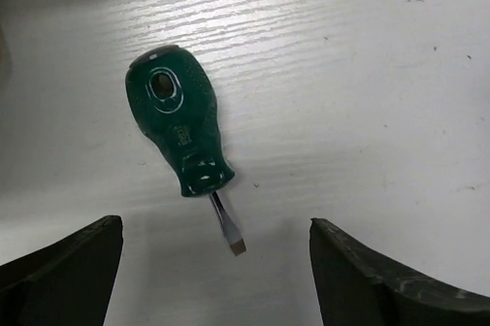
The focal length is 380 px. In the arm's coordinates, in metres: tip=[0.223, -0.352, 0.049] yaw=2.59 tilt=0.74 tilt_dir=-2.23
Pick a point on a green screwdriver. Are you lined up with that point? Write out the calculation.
Green screwdriver: pixel (179, 126)
Spot straight below the gripper: (210, 208)
Offset right in the image ≈ -0.013 m
Offset up in the image ≈ 0.038 m
Image right, in the arm's axes = (cos(yaw), sin(yaw)) = (cos(2.59), sin(2.59)) = (-0.852, 0.524)
Image up, in the arm's axes = (-sin(yaw), cos(yaw)) = (-0.524, -0.852)
Move = offset right × image right + offset up × image up = -0.013 × (-0.852, 0.524) + 0.038 × (-0.524, -0.852) = (-0.009, -0.039) m
New position = tip + move = (0.223, -0.352) + (-0.009, -0.039) = (0.214, -0.391) m
Distance to move = √((-0.009)² + (-0.039)²) = 0.040 m
Lined up (within 0.02 m)? 0.040 ≥ 0.02, so no
